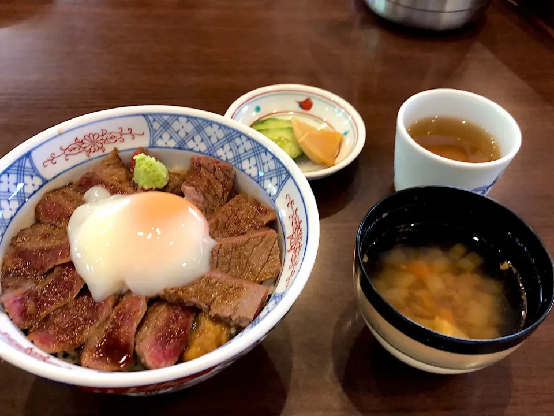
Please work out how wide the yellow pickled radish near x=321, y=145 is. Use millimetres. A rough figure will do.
Around 27 mm
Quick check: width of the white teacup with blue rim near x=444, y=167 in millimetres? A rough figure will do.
Around 74 mm
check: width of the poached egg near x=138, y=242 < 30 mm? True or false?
False
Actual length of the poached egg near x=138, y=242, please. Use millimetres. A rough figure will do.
Around 74 mm
